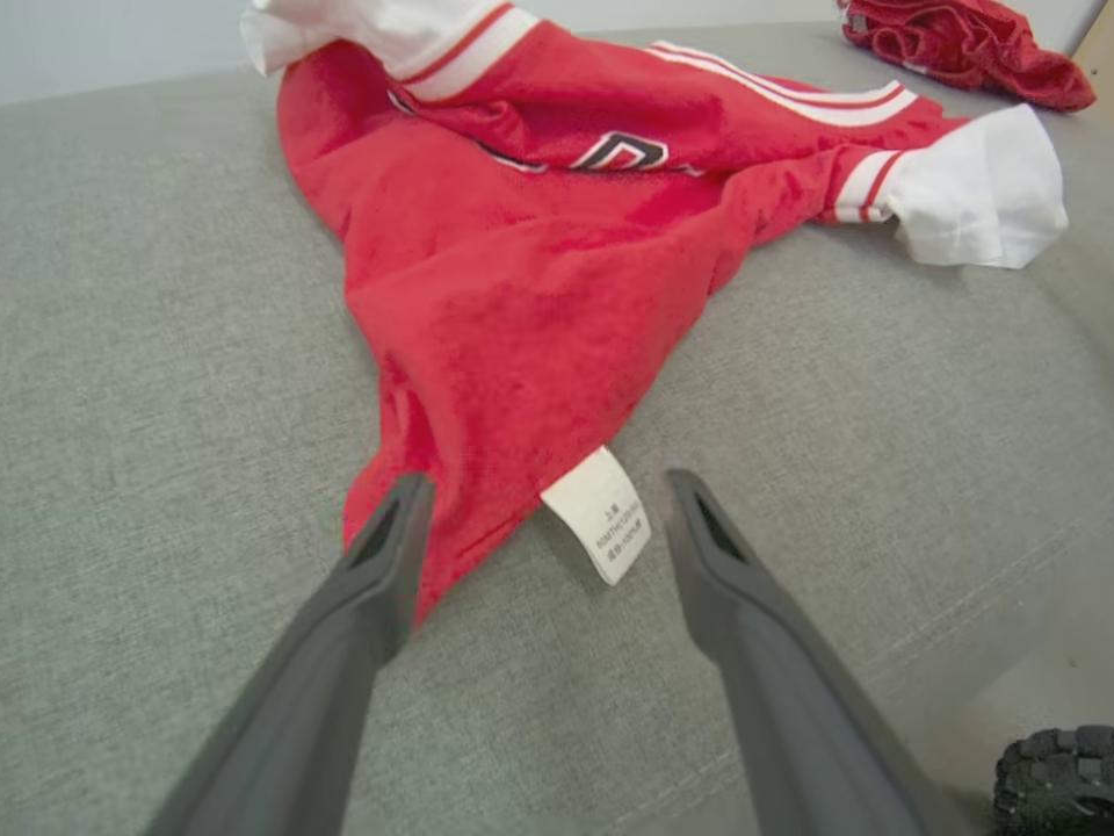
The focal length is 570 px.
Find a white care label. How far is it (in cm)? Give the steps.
Location: (599, 513)
Endpoints: (571, 470), (638, 556)
Size in the image = √((638 − 571)² + (556 − 470)²) = 109 px
Real size ≈ 3.1 cm
Depth = focal length × real size / size in the image = 570 × 3.1 / 109 = 16.2 cm
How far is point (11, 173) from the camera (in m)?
0.24
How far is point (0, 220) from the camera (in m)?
0.22
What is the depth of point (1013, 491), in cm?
20.1
